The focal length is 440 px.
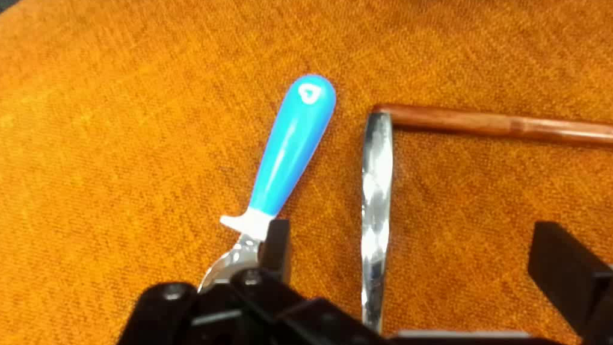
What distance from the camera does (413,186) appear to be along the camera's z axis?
0.671ft

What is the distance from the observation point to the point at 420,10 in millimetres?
226

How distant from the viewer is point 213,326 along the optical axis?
0.112 metres

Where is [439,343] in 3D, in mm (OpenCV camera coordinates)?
(28, 36, 92)

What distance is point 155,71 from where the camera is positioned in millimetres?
250

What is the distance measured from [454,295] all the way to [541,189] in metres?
0.061

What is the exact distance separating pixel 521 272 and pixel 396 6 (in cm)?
14.5

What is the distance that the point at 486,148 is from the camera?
0.662 feet

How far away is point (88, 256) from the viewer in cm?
23.1

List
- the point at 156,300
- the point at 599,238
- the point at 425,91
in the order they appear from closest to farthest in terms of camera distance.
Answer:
the point at 156,300 → the point at 599,238 → the point at 425,91

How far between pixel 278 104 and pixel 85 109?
11.1 cm

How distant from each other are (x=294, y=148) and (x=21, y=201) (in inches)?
6.20

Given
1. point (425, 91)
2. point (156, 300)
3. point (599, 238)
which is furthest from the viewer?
point (425, 91)

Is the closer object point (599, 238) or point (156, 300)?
point (156, 300)

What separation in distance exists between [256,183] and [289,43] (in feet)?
0.269

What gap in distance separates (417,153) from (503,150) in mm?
39

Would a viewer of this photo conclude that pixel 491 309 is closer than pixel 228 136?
Yes

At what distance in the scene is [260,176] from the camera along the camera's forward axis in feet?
0.671

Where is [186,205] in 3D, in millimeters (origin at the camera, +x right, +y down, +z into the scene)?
(-61, 17, 227)

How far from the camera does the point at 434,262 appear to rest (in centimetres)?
19.4

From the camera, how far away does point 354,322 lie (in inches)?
3.56

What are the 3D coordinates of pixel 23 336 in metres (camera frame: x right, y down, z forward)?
(-0.142, 0.083, 0.229)

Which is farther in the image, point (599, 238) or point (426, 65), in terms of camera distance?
point (426, 65)
